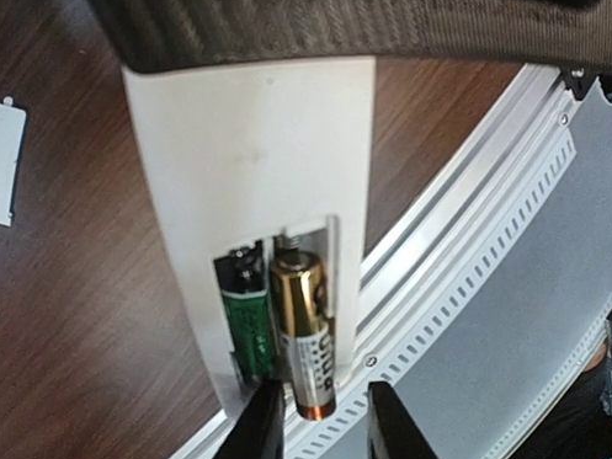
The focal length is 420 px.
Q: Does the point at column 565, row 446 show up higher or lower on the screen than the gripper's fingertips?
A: lower
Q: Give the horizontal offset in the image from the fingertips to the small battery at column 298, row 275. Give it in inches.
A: 0.2 left
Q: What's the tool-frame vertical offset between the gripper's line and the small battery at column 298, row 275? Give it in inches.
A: 1.6 up
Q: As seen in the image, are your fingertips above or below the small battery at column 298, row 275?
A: below
